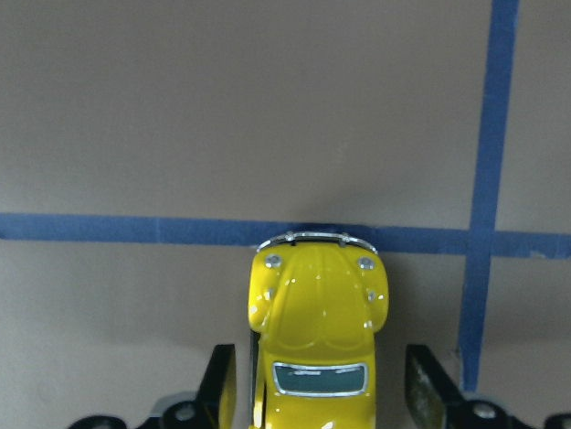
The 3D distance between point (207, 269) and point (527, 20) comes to 14.8 cm.
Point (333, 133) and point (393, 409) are 11.3 cm apart.
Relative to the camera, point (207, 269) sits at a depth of 16.1 cm.
